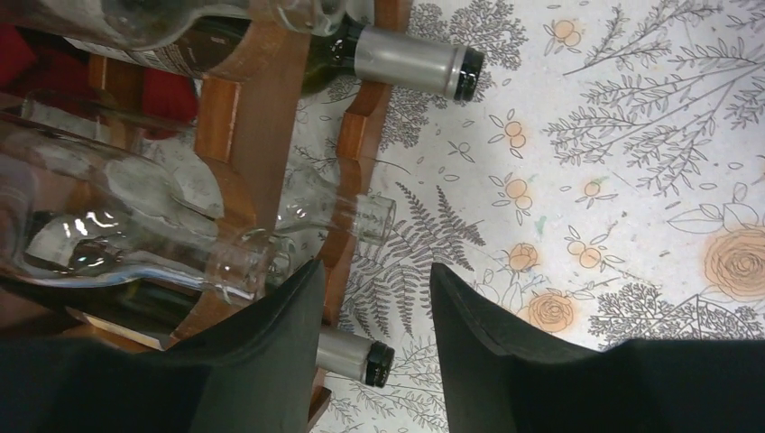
As viewed by the camera, the bottle at (102, 229) sits, relative to the gripper fingers, on the left.
The way the bottle at (102, 229) must go, vertically in the frame, to land at the brown wooden wine rack at (245, 119) is up.
The bottle at (102, 229) sits, compared with the brown wooden wine rack at (245, 119), to the left in the photo.
